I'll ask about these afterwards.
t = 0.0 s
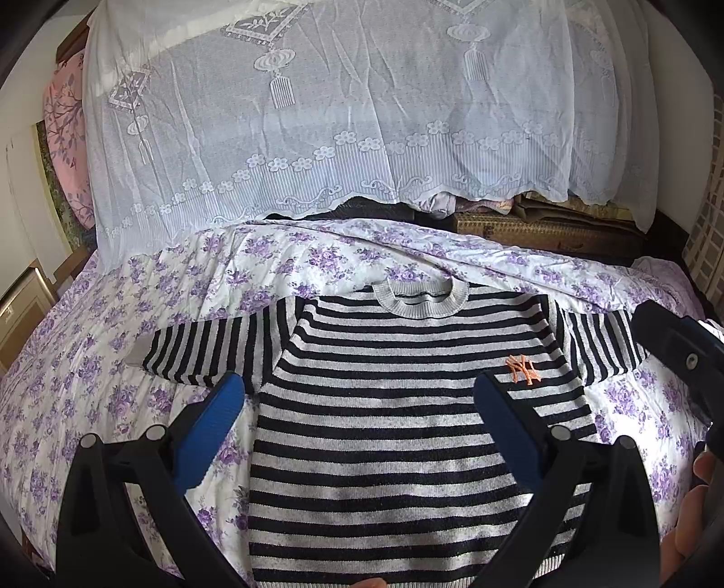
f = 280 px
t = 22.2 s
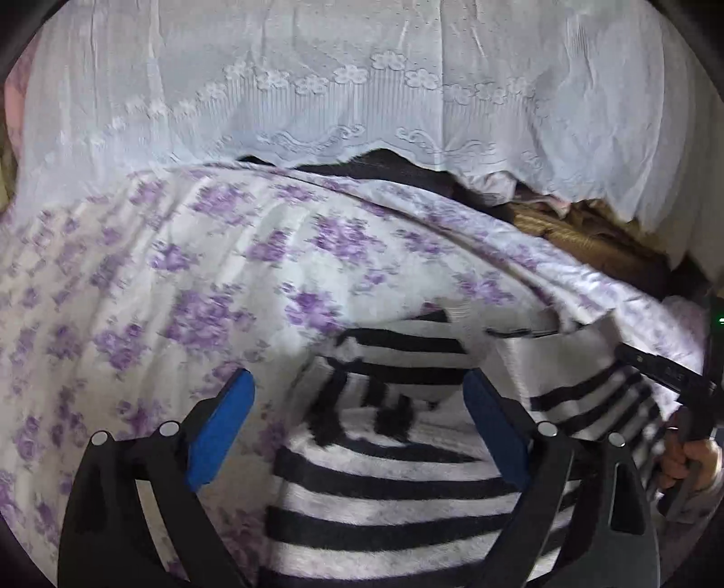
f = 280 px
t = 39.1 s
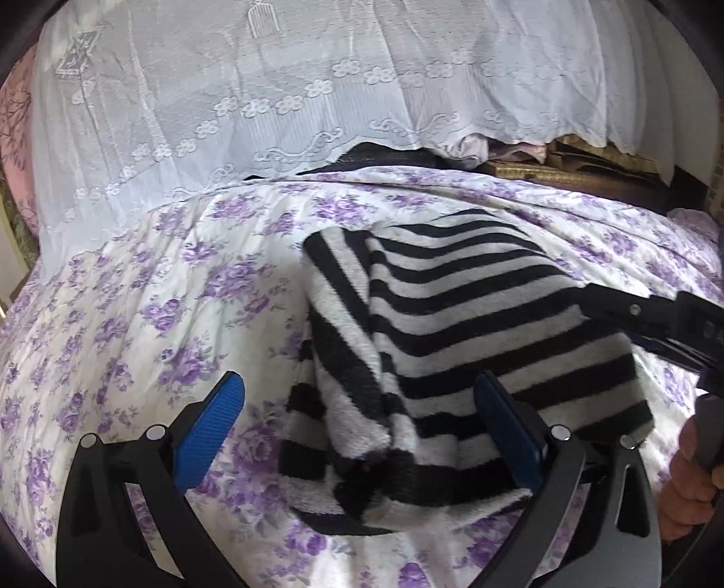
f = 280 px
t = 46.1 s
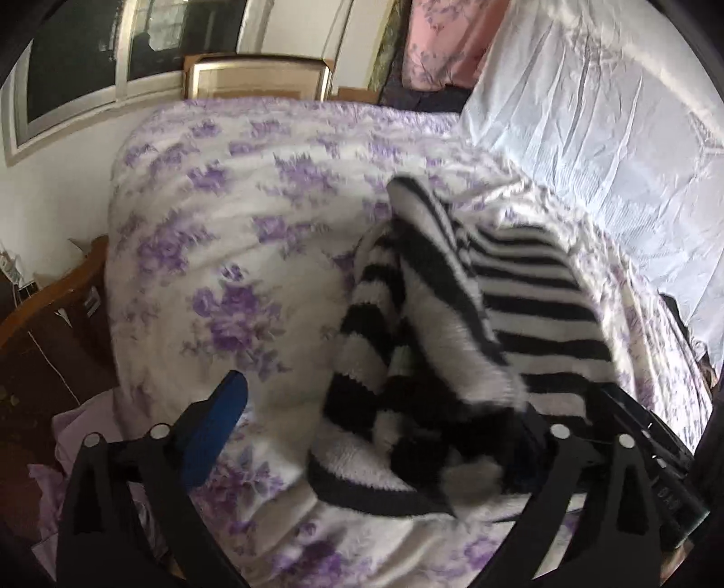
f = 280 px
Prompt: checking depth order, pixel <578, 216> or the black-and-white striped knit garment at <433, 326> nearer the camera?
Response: the black-and-white striped knit garment at <433, 326>

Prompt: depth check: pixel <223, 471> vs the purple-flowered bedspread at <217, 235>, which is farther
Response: the purple-flowered bedspread at <217, 235>

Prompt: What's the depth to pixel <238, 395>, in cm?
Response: 9.5 cm

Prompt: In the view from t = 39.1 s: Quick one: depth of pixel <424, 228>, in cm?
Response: 22.5 cm

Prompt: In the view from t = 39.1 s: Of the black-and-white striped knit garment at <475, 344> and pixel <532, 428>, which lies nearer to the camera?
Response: pixel <532, 428>

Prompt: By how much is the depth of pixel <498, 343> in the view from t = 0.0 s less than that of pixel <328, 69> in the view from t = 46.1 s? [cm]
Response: 56.5 cm

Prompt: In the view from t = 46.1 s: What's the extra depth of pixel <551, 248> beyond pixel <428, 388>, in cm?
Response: 11.3 cm

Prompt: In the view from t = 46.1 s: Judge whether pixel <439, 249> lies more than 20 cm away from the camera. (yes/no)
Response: no

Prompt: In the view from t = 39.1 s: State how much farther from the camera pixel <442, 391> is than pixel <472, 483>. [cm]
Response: 4.2 cm

